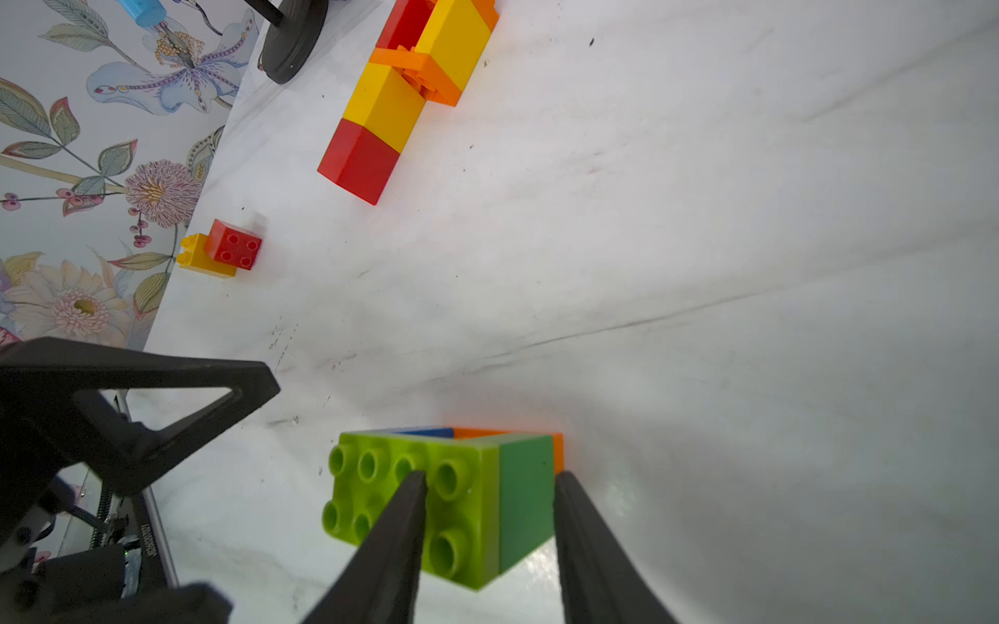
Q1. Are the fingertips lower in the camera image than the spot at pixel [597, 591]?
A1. no

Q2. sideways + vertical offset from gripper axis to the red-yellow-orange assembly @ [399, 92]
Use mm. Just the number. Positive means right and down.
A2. [-59, -99]

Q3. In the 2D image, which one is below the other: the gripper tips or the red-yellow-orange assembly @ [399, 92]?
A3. the gripper tips

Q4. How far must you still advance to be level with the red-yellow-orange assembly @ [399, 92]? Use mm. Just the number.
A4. 195

